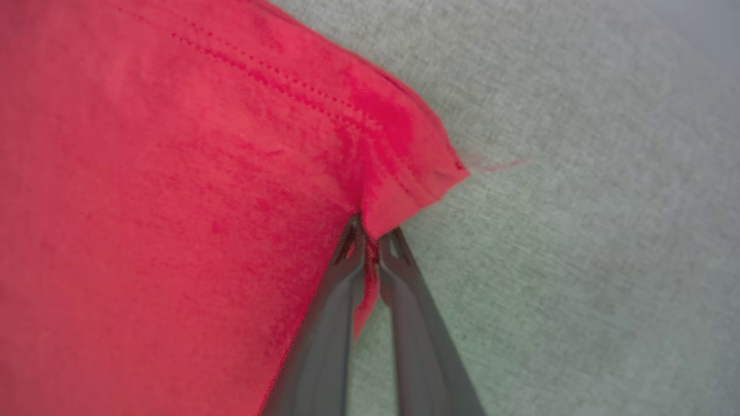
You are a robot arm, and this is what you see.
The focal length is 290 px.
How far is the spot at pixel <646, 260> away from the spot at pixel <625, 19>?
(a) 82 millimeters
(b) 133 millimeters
(a)
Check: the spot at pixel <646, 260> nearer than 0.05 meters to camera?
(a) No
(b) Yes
(a)
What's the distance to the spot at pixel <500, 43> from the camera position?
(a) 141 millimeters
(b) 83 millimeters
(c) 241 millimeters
(b)
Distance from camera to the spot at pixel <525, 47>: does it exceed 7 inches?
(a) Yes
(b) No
(b)
